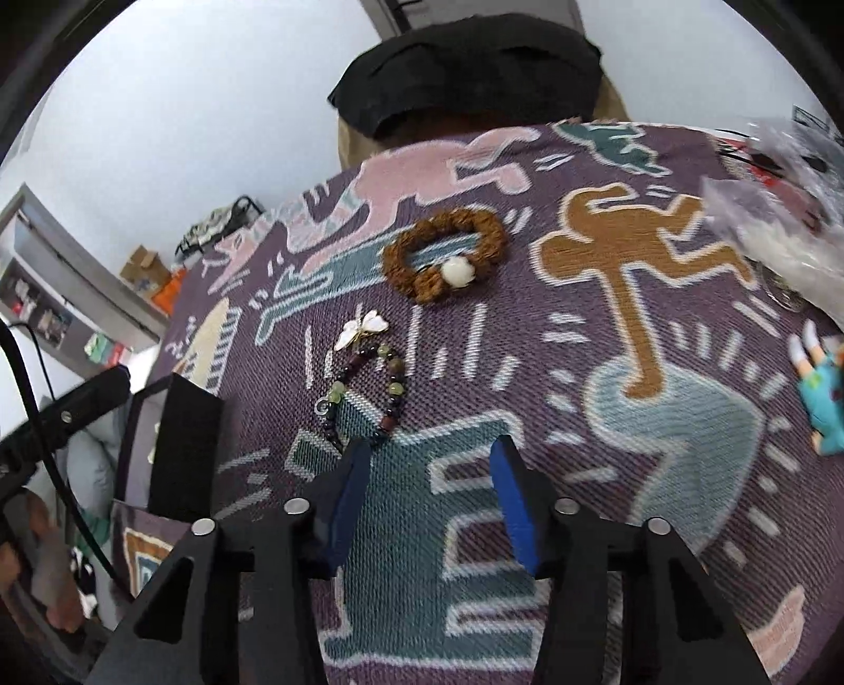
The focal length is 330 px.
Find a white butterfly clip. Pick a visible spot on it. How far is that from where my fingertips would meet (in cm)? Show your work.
Where the fingertips would meet: pixel (430, 452), depth: about 12.9 cm
White butterfly clip: pixel (373, 322), depth: about 22.3 cm
Forward = object depth - fingertip depth = 22.3 - 12.9 = 9.4 cm
Right of the fingertips: about -3.8 cm
Down from the fingertips: about -6.4 cm
Straight-line distance = sqrt(forward^2 + right^2 + down^2) = sqrt(9.4^2 + (-3.8)^2 + (-6.4)^2) = 12.0 cm
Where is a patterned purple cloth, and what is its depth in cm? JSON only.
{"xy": [622, 343], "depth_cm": 16.0}
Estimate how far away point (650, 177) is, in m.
0.209
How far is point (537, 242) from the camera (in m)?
0.213
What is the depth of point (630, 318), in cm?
16.4
